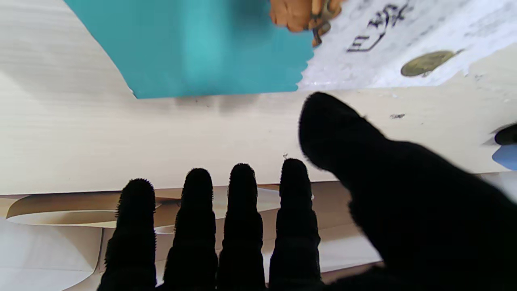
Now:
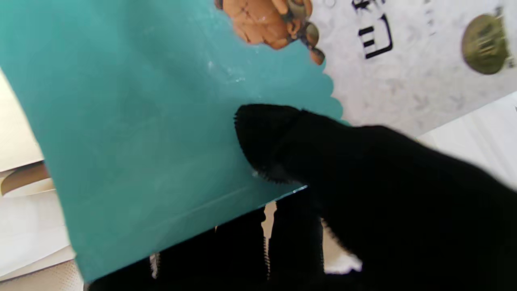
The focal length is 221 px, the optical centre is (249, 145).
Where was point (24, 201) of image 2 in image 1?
[25, 229]
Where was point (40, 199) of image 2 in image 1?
[41, 231]
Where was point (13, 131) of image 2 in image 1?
[61, 164]
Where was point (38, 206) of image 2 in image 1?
[35, 239]
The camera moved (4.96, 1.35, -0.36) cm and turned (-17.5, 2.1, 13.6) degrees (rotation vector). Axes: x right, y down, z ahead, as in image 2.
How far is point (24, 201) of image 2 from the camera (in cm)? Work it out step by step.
Same point in image 1: (25, 229)
Lens distortion: too large to triangulate
Depth by eye ≈ 41.0 cm
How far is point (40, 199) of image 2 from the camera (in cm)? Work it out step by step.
Same point in image 1: (41, 231)
Lens distortion: small
Corrected for the turn = (41, 231) rotated by (17.5, -2.1, -13.6) degrees = (64, 205)
Shift in x = 64 - 40 = 24 px
Pixels from centre = 64 - 249 = -185 px
Depth = (focal length · move right - pixels from centre · move ahead) / shift = (221 · 4.96 - (-185) · (-0.36)) / 24 = (1096.16 - 66.6) / 24 = 1029.56 / 24 = 42.9 cm
